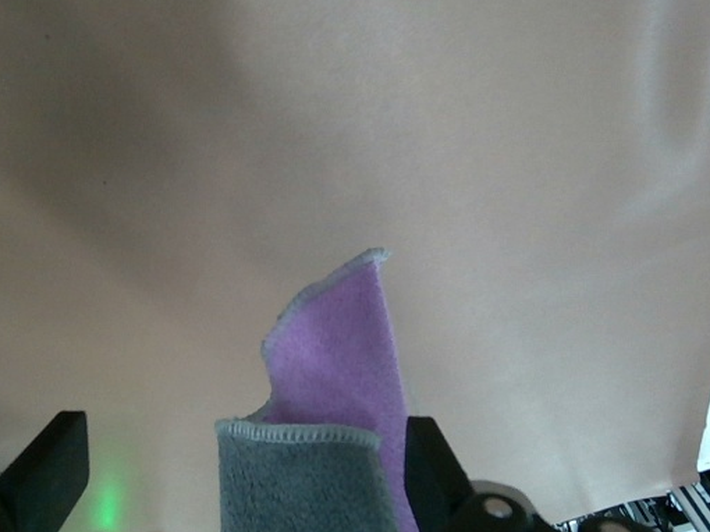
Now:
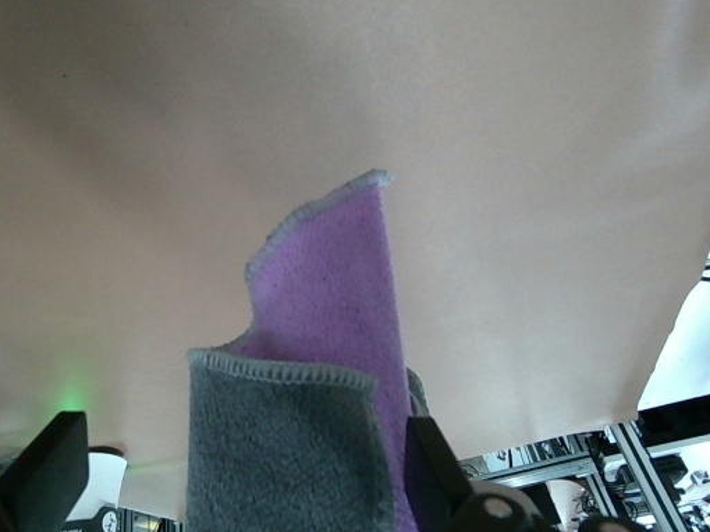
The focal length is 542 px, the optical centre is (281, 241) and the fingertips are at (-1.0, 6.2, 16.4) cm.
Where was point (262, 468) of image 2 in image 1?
[284, 522]
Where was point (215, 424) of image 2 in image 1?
[241, 485]
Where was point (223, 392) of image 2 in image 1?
[247, 456]
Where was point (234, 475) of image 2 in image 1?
[261, 530]
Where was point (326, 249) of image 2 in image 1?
[329, 324]
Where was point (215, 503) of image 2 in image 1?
out of view
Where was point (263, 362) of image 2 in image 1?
[279, 426]
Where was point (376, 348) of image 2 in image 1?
[379, 409]
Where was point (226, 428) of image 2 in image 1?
[251, 488]
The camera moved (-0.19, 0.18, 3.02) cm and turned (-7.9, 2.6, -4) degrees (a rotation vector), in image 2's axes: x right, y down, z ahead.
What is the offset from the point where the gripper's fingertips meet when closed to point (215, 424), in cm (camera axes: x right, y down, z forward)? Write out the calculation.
In image 1: (241, 485)
Lens distortion: too large to triangulate
Depth ≈ 18.4 cm
Right of the camera = (x - centre x) * depth / focal length = (215 - 281) * 18.4 / 542 = -2.2 cm
Down from the camera = (y - centre y) * depth / focal length = (424 - 241) * 18.4 / 542 = 6.2 cm
From the fingertips = (right, down, depth) - fingertips = (-2.2, 6.2, 18.4) - (-1.0, 6.2, 16.4) = (-1.2, 0.0, 2.0) cm
If I closed now, would that point be between the fingertips? no
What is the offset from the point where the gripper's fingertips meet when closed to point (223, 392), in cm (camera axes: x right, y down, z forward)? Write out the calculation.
In image 1: (247, 456)
Lens distortion: too large to triangulate
Depth ≈ 18.5 cm
Right of the camera = (x - centre x) * depth / focal length = (223 - 281) * 18.5 / 542 = -2.0 cm
Down from the camera = (y - centre y) * depth / focal length = (392 - 241) * 18.5 / 542 = 5.2 cm
From the fingertips = (right, down, depth) - fingertips = (-2.0, 5.2, 18.5) - (-1.0, 6.2, 16.4) = (-1.0, -1.0, 2.1) cm
If I closed now, would that point be between the fingertips? no
